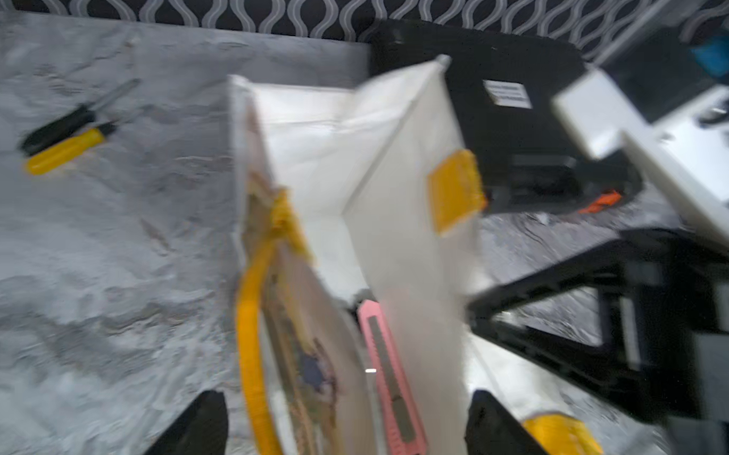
Question: Next: the point at [223, 188] or the white pouch seen at [331, 140], which is closer to the camera?
Answer: white pouch seen at [331, 140]

Question: Next: the point at [298, 7] or the point at [465, 318], which is closer to the camera?
Answer: point at [465, 318]

Question: Next: the point at [317, 107] or the point at [91, 51], which is closer to the camera?
Answer: point at [317, 107]

Question: Next: the point at [113, 248] or the point at [558, 7], which is closer to the camera?
Answer: point at [113, 248]

